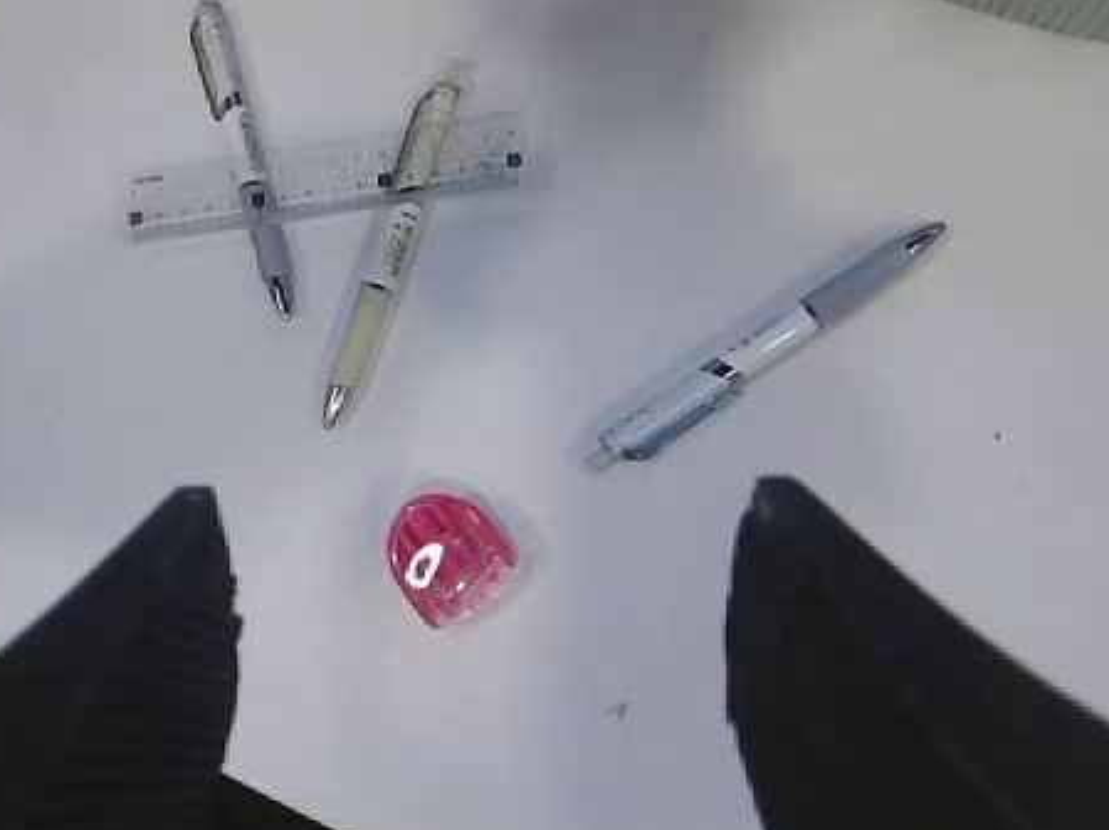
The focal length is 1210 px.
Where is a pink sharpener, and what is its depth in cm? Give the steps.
Location: (450, 564)
Opposite edges: (410, 499), (485, 606)
Size in pixels = sqrt((485 - 410)^2 + (606 - 499)^2) = 131 px
Real size: about 4.4 cm
Distance from the camera = focal length * real size / size in pixels = 1210 * 4.4 / 131 = 40.6 cm
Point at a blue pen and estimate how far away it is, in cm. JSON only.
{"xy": [764, 347], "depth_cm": 41.1}
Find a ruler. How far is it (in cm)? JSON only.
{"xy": [327, 176], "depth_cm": 46.6}
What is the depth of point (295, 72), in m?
0.489
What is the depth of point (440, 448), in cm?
43.4
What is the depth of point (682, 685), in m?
0.396
